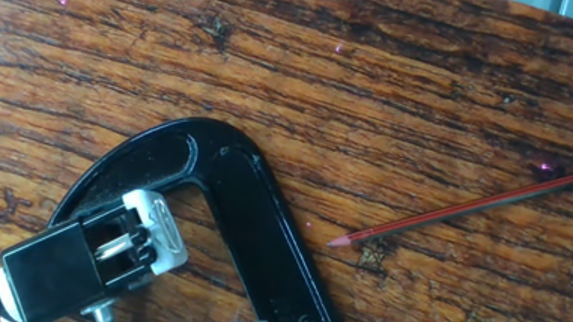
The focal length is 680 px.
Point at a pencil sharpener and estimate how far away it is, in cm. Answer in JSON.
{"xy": [100, 253], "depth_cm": 35.1}
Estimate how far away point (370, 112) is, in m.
0.439
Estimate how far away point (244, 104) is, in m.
0.440
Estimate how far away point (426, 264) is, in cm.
42.7
